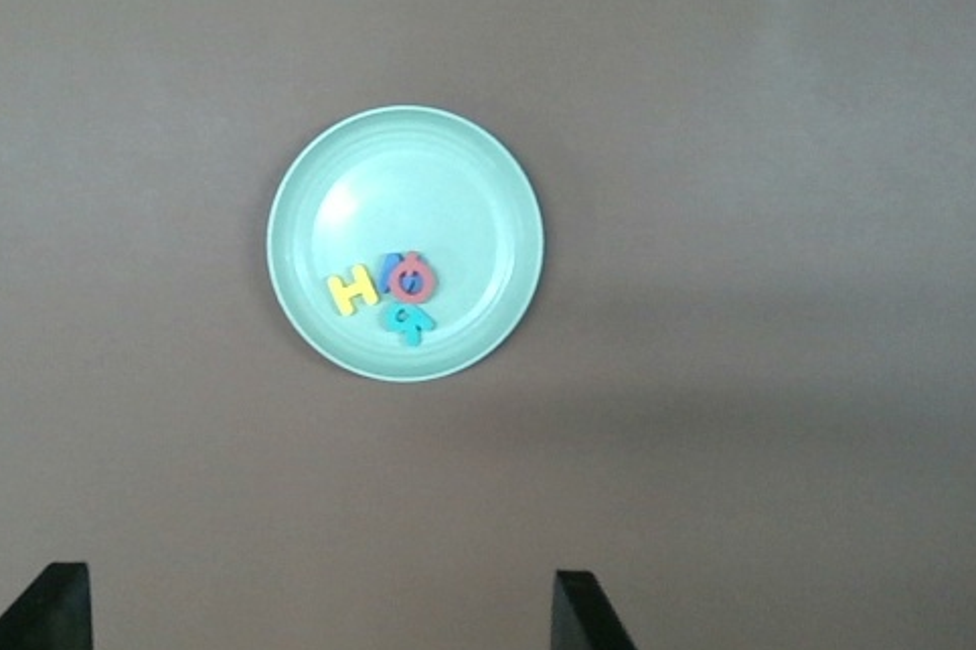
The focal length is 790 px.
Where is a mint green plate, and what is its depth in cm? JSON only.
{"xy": [395, 181], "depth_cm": 58.7}
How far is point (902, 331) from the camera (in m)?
0.594
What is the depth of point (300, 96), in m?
0.586
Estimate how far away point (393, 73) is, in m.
0.582
